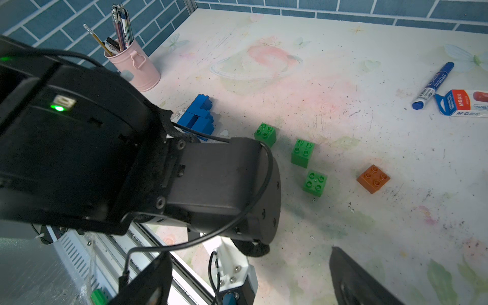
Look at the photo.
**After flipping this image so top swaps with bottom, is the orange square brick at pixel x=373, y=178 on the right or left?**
right

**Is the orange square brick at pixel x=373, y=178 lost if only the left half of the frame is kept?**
yes

